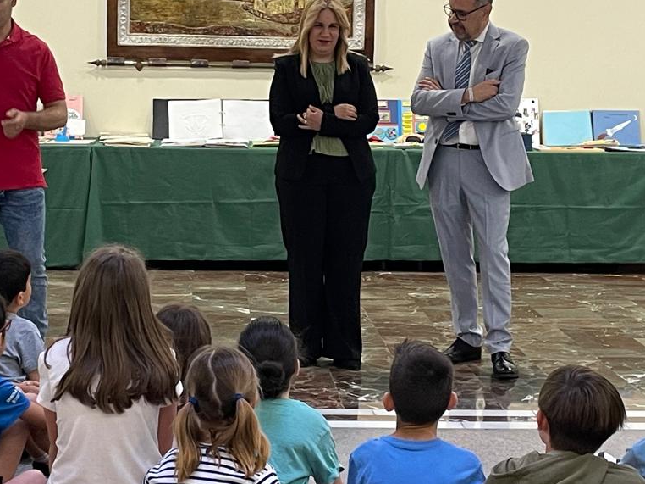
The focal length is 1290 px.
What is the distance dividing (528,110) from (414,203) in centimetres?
121

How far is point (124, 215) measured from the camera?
25.9 feet

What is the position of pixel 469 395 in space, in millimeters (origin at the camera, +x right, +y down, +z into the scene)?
(578, 600, 5151)

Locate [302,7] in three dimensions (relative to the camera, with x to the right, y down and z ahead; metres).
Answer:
(-0.13, -1.56, 8.49)

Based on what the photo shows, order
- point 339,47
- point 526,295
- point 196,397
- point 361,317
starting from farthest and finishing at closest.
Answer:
point 526,295 > point 361,317 > point 339,47 > point 196,397

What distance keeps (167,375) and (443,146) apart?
2701mm

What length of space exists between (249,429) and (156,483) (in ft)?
0.81

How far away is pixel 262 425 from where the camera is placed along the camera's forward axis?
3090mm

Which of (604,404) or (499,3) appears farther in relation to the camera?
(499,3)

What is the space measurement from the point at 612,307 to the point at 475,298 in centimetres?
191

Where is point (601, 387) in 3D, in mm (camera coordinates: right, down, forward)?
(579, 301, 2722)

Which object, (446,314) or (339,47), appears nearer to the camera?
(339,47)

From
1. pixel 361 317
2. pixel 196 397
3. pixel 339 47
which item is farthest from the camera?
pixel 361 317

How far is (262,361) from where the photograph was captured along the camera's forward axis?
10.4 ft

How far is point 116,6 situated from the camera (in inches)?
333

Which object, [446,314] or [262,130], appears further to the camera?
[262,130]

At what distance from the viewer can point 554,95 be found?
8.78 m

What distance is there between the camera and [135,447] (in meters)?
3.01

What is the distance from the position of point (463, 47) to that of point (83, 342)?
285cm

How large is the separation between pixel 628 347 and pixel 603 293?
146 cm

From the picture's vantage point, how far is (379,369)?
5.55 meters

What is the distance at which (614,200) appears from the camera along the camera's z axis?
26.7 feet

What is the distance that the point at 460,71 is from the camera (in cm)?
544
